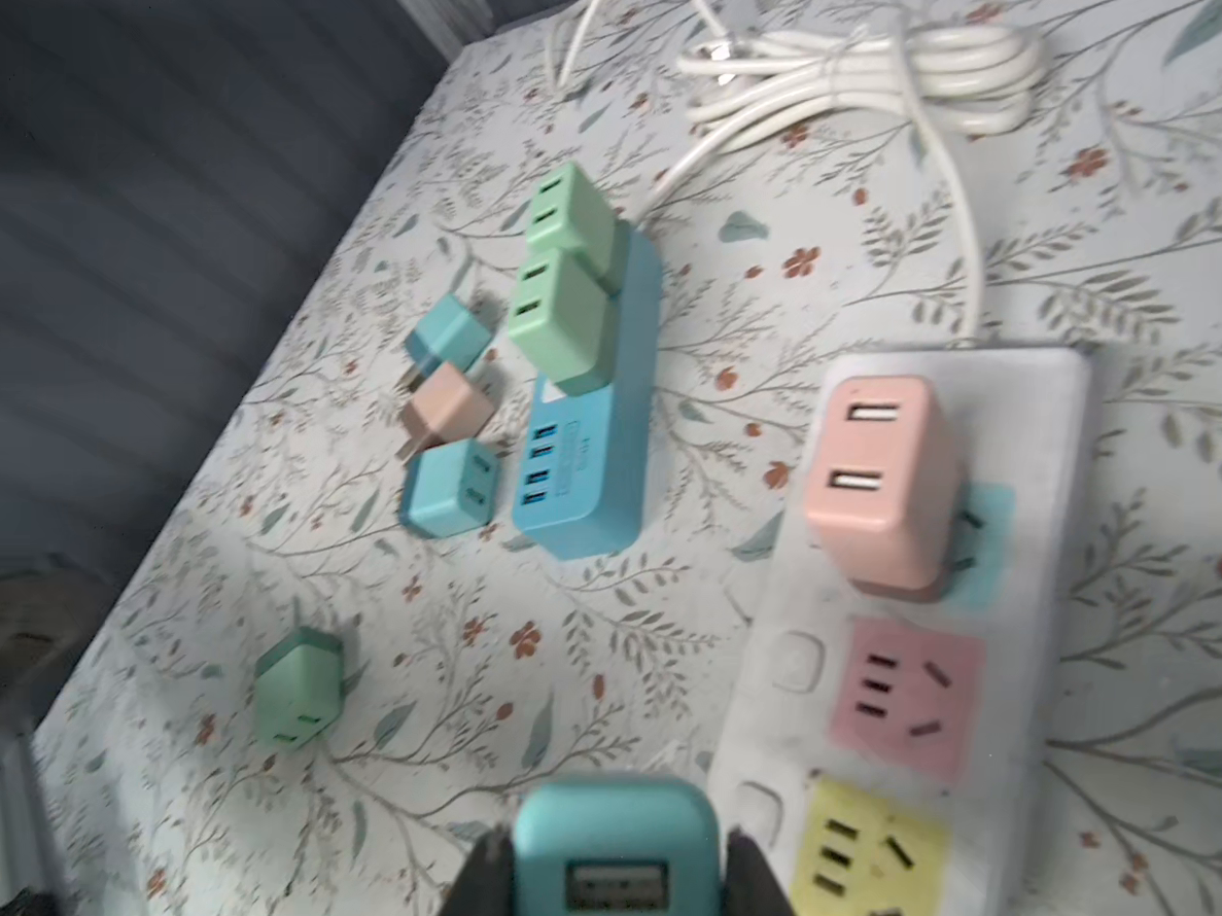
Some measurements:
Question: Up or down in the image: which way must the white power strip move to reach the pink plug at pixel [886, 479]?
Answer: up

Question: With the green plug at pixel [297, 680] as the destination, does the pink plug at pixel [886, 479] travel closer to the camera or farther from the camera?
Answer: farther

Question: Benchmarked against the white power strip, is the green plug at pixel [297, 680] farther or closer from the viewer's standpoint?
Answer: farther

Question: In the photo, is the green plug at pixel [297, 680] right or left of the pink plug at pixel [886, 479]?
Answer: left

